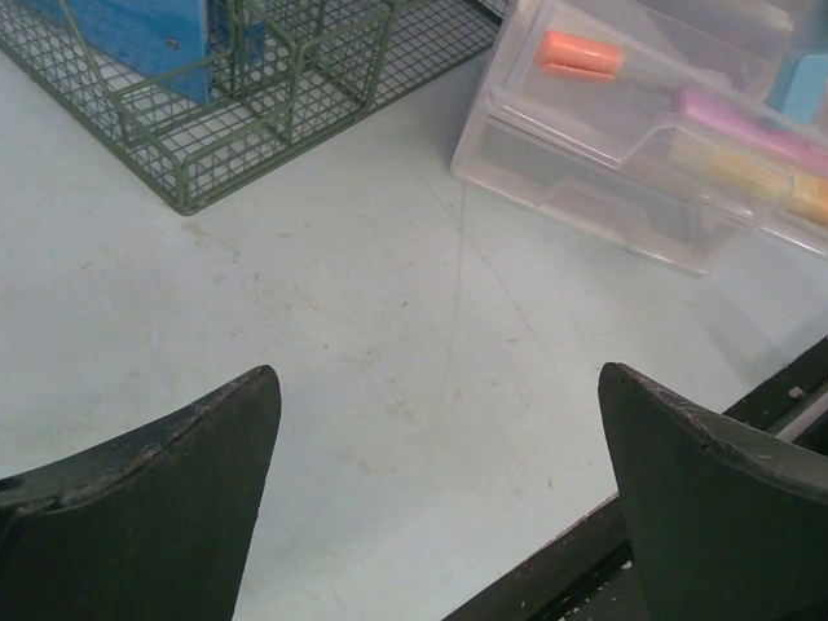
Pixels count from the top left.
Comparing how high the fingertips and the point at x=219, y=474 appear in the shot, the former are higher.
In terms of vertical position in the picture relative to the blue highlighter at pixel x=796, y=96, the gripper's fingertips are further down.
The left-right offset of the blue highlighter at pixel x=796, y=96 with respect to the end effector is 20.2 centimeters to the right.
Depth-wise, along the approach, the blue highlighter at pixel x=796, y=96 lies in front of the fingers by 21.0 centimeters.
